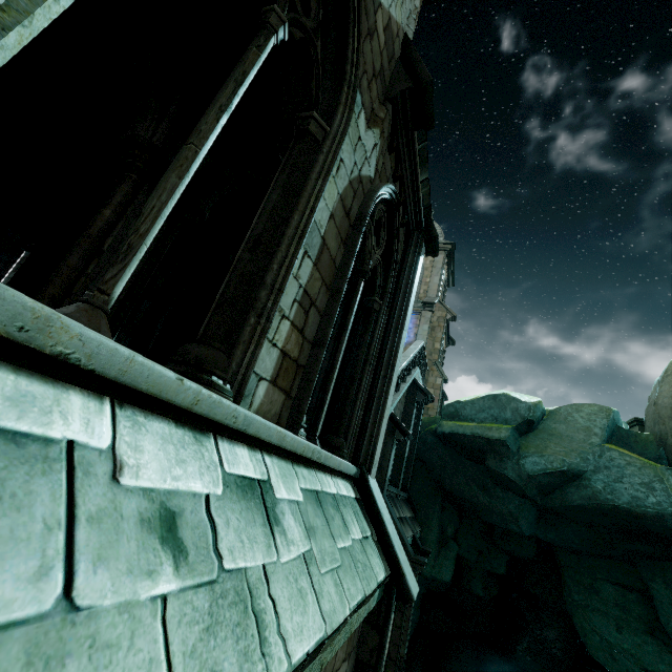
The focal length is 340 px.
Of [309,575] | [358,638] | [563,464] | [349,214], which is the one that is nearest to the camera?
[309,575]

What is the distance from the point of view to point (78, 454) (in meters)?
1.25

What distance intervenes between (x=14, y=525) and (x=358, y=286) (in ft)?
15.1

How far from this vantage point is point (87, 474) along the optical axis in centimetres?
124

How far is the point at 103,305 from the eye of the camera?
1641 mm

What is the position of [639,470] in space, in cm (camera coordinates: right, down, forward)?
(962, 427, 1063)

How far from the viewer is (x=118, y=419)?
149cm

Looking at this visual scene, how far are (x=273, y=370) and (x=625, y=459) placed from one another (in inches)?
527

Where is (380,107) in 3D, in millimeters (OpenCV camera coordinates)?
(625, -3199, 4707)

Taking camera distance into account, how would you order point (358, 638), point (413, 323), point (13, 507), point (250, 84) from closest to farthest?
point (13, 507), point (358, 638), point (250, 84), point (413, 323)

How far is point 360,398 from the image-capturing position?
543cm

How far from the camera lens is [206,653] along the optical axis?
1.32m

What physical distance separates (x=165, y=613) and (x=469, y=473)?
15.6 m

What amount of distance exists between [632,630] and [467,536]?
5.94m

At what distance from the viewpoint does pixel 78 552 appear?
3.51 ft

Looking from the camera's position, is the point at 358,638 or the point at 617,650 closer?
the point at 358,638

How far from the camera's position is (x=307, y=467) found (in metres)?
3.59

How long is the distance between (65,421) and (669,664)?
1876 cm

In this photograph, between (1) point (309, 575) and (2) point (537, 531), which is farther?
(2) point (537, 531)

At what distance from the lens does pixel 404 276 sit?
6918mm

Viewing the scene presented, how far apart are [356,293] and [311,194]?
7.26 feet

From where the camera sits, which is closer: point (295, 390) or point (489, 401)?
point (295, 390)

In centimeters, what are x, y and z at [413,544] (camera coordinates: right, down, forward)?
(271, 732, 1180)
